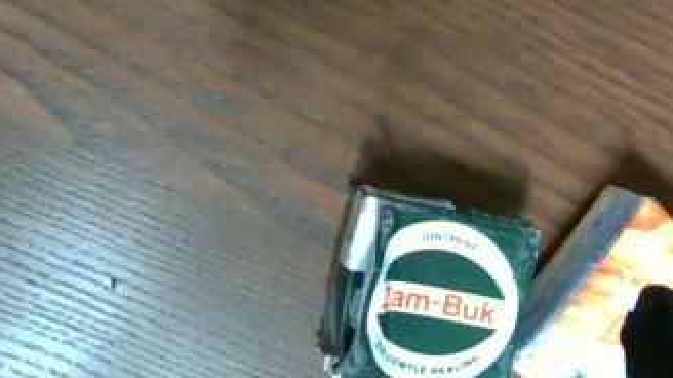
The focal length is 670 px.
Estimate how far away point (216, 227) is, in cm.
23.7
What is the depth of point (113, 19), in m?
0.23
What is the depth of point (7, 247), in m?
0.23
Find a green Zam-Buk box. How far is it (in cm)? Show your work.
Position in the image: (436, 261)
Endpoints: (331, 280), (518, 319)
Size in the image = √((518 - 331)² + (319 - 280)²) = 191 px
Actual size ≈ 6.2 cm
Depth = focal length × actual size / size in the image = 670 × 6.2 / 191 = 21.7 cm
